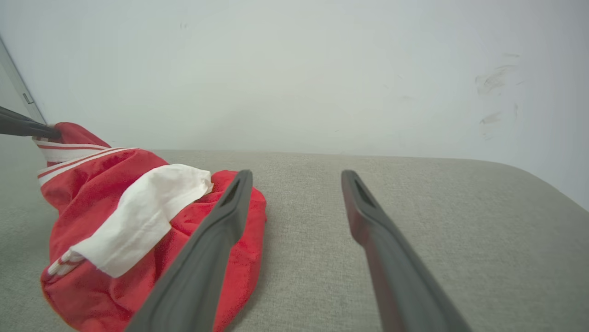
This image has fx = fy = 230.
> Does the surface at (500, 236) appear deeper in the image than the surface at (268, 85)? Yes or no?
No.
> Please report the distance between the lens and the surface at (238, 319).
7.0 inches.
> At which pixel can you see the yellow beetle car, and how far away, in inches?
Not in frame.
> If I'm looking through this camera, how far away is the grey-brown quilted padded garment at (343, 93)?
Not visible.
